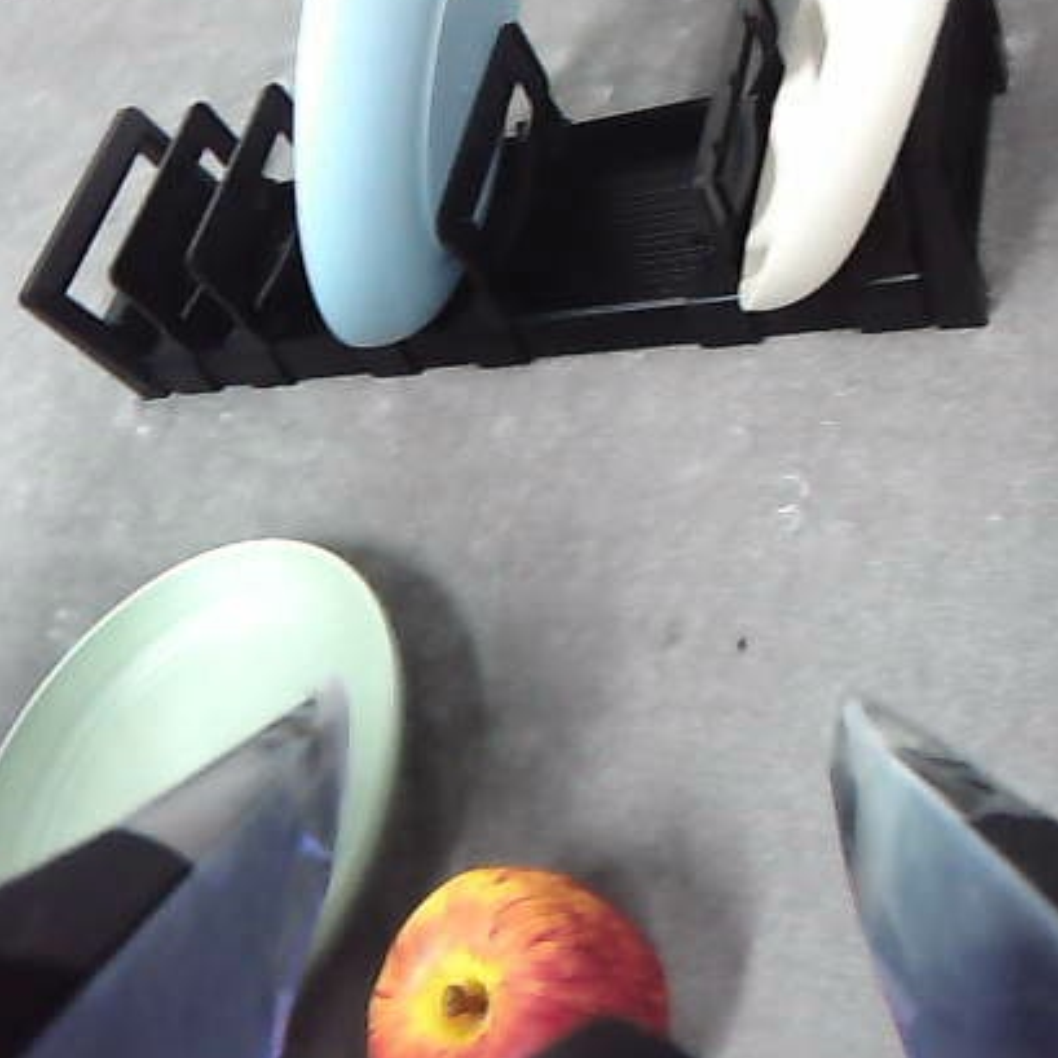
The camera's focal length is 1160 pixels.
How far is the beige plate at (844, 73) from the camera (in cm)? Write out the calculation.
Actual size ≈ 3.5 cm
Opposite edges: (786, 73), (913, 108)
Size in pixels = √((913 - 786)² + (108 - 73)²) = 132 px
Depth = focal length × actual size / size in pixels = 1160 × 3.5 / 132 = 30.8 cm
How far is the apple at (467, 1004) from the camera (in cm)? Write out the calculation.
Actual size ≈ 7.0 cm
Opposite edges: (370, 1057), (624, 919)
Size in pixels = √((624 - 370)² + (1057 - 919)²) = 289 px
Depth = focal length × actual size / size in pixels = 1160 × 7.0 / 289 = 28.1 cm
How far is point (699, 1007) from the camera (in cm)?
31.9
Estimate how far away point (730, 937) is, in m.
0.324
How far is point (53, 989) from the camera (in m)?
0.071
